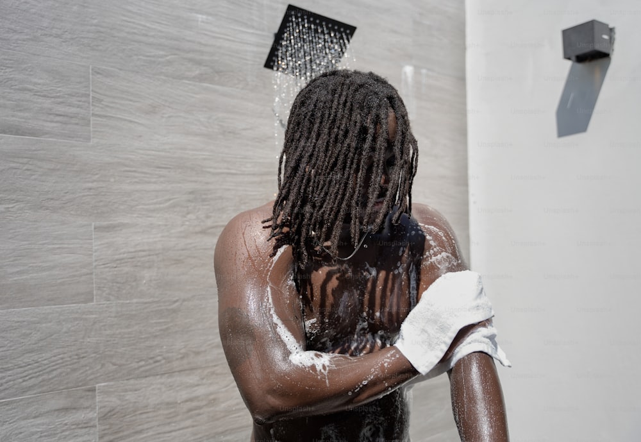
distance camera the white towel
about 1.32m
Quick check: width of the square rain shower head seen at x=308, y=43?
about 0.22m
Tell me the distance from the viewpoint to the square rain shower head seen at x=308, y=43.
about 2.02m
